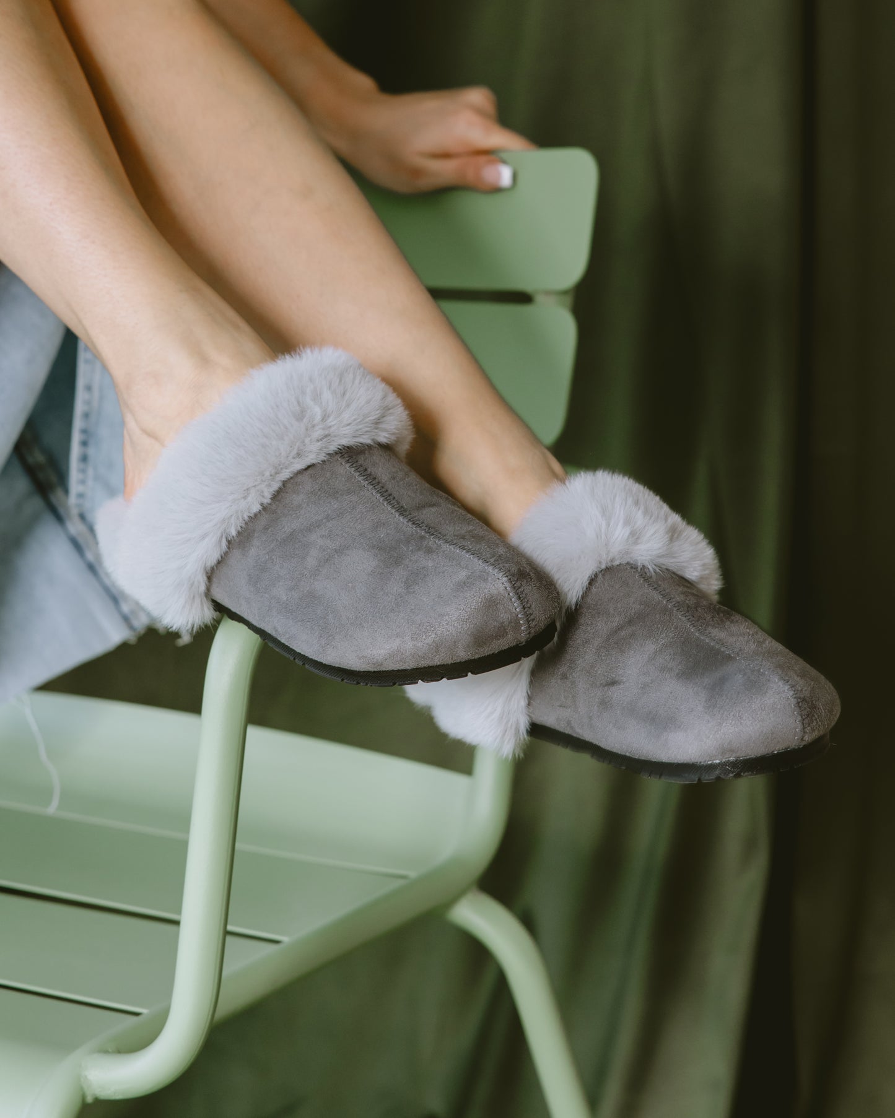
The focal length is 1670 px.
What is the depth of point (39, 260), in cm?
98.1
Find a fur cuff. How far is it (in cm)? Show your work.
Location: (240, 474)
Edge pixels: (116, 582), (363, 367)
Apparent span = √((363 - 116)² + (582 - 367)²) = 327 px
Physical span ≈ 18.2 cm
Depth = focal length · physical span / apparent span = 1670 · 18.2 / 327 = 92.9 cm
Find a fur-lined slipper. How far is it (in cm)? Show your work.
Location: (323, 535)
Edge pixels: (158, 465), (554, 633)
Apparent span = √((554 - 158)² + (633 - 465)²) = 430 px
Physical span ≈ 23.7 cm
Depth = focal length · physical span / apparent span = 1670 · 23.7 / 430 = 92.0 cm
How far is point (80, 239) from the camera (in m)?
0.95
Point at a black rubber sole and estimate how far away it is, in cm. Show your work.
Location: (404, 672)
Edge pixels: (216, 608), (545, 645)
Apparent span = √((545 - 216)² + (645 - 608)²) = 331 px
Physical span ≈ 17.7 cm
Depth = focal length · physical span / apparent span = 1670 · 17.7 / 331 = 89.3 cm
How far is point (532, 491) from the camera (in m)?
1.04
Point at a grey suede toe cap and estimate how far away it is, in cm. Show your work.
Location: (381, 574)
Edge pixels: (233, 543), (555, 610)
Apparent span = √((555 - 233)² + (610 - 543)²) = 329 px
Physical span ≈ 17.8 cm
Depth = focal length · physical span / apparent span = 1670 · 17.8 / 329 = 90.4 cm
